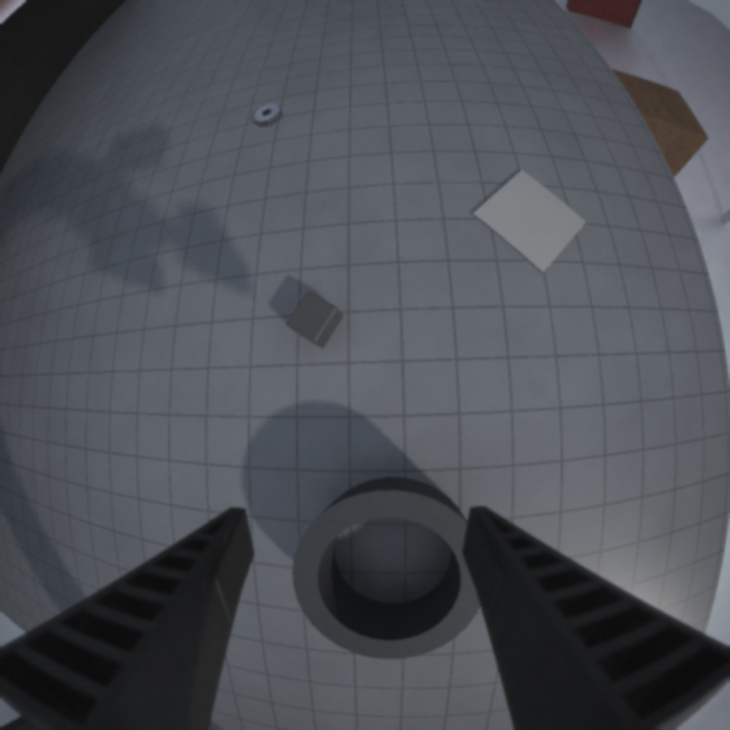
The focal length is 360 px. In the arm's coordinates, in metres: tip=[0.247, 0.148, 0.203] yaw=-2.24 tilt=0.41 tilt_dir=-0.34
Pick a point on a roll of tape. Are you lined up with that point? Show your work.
Roll of tape: at (373, 617)
Where the gripper would land: (386, 475)
Gap right in the picture ≈ -0.006 m
Gap up in the picture ≈ -0.089 m
Picture right, in the arm's axes = (cos(yaw), sin(yaw)) = (cos(-2.24), sin(-2.24)) = (-0.620, -0.784)
Picture up, in the arm's axes = (-sin(yaw), cos(yaw)) = (0.784, -0.620)
Move = gap right * picture right + gap up * picture up = -0.006 * (-0.620, -0.784) + (-0.089) * (0.784, -0.620) = (-0.066, 0.060) m
New position = tip + move = (0.247, 0.148) + (-0.066, 0.060) = (0.181, 0.208) m
Distance to move = sqrt((-0.066)^2 + 0.060^2) = 0.089 m
Lined up (within 0.02 m)? 0.089 >= 0.02, so no
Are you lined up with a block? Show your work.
Block: at (314, 320)
Where the gripper would land: (386, 475)
Gap right in the picture ≈ -0.041 m
Gap up in the picture ≈ 0.097 m
Picture right, in the arm's axes = (cos(yaw), sin(yaw)) = (cos(-2.24), sin(-2.24)) = (-0.620, -0.784)
Picture up, in the arm's axes = (-sin(yaw), cos(yaw)) = (0.784, -0.620)
Move = gap right * picture right + gap up * picture up = -0.041 * (-0.620, -0.784) + 0.097 * (0.784, -0.620) = (0.101, -0.028) m
New position = tip + move = (0.247, 0.148) + (0.101, -0.028) = (0.348, 0.120) m
Distance to move = sqrt(0.101^2 + (-0.028)^2) = 0.105 m
Lined up (within 0.02 m)? 0.105 >= 0.02, so no
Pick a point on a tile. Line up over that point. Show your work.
Tile: at (531, 219)
Where the gripper would land: (386, 475)
Gap right in the picture ≈ 0.114 m
Gap up in the picture ≈ 0.178 m
Picture right, in the arm's axes = (cos(yaw), sin(yaw)) = (cos(-2.24), sin(-2.24)) = (-0.620, -0.784)
Picture up, in the arm's axes = (-sin(yaw), cos(yaw)) = (0.784, -0.620)
Move = gap right * picture right + gap up * picture up = 0.114 * (-0.620, -0.784) + 0.178 * (0.784, -0.620) = (0.069, -0.200) m
New position = tip + move = (0.247, 0.148) + (0.069, -0.200) = (0.316, -0.052) m
Distance to move = sqrt(0.069^2 + (-0.200)^2) = 0.212 m
Lined up before the move (within 0.02 m)? 0.212 >= 0.02, so no
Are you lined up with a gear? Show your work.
Gear: at (267, 115)
Where the gripper would land: (386, 475)
Gap right in the picture ≈ -0.103 m
Gap up in the picture ≈ 0.316 m
Picture right, in the arm's axes = (cos(yaw), sin(yaw)) = (cos(-2.24), sin(-2.24)) = (-0.620, -0.784)
Picture up, in the arm's axes = (-sin(yaw), cos(yaw)) = (0.784, -0.620)
Move = gap right * picture right + gap up * picture up = -0.103 * (-0.620, -0.784) + 0.316 * (0.784, -0.620) = (0.312, -0.115) m
New position = tip + move = (0.247, 0.148) + (0.312, -0.115) = (0.559, 0.033) m
Distance to move = sqrt(0.312^2 + (-0.115)^2) = 0.333 m
Lined up (within 0.02 m)? 0.333 >= 0.02, so no
